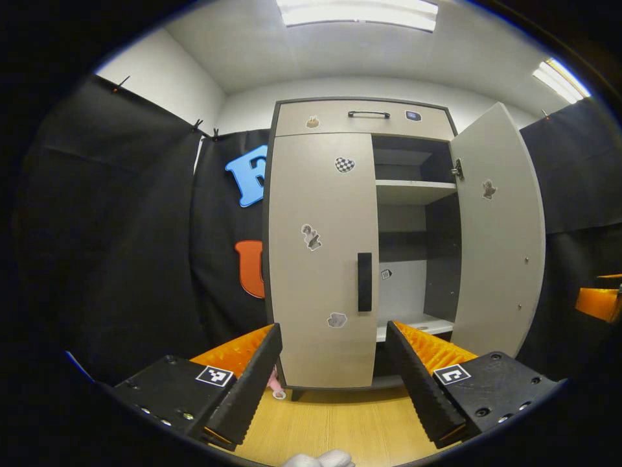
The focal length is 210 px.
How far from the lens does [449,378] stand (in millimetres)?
52

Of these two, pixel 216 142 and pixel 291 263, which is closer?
pixel 291 263

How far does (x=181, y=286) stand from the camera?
0.82 meters

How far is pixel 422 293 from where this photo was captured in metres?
0.68

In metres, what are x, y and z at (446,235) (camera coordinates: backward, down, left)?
(-0.524, 0.007, -0.403)

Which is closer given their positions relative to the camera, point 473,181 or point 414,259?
point 473,181

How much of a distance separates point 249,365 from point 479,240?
1.562 ft

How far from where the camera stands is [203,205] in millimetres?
938

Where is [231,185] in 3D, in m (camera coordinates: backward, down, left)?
(-0.971, -0.270, 0.406)

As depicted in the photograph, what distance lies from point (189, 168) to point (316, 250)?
0.89 meters

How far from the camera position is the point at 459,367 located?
58 mm

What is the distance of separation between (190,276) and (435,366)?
3.477ft

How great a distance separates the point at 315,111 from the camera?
1.578ft

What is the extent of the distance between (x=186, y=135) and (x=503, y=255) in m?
1.32

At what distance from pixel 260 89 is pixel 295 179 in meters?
1.75

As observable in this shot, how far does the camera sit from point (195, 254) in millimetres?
929

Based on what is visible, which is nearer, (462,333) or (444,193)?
(462,333)

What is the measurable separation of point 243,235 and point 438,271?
0.83m

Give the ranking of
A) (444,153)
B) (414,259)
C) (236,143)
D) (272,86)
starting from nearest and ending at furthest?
(444,153), (414,259), (236,143), (272,86)

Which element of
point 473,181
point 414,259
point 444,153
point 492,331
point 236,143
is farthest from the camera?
point 236,143

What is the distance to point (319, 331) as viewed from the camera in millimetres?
445

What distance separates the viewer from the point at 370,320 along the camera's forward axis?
0.43 metres

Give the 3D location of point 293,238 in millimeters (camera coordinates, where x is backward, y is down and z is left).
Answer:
(-456, 12, 40)
